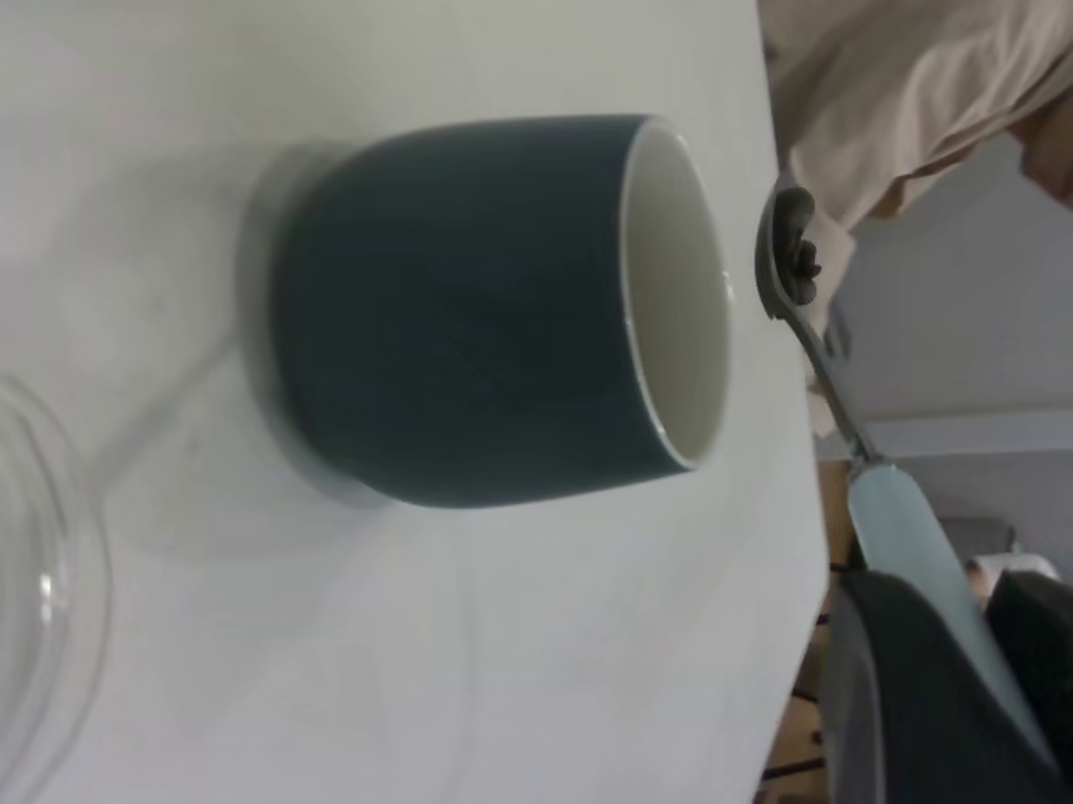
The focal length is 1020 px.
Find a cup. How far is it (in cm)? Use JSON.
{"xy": [497, 293], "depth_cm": 21.1}
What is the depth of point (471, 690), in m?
0.313
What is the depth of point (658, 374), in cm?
24.6
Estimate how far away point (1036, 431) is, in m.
1.529
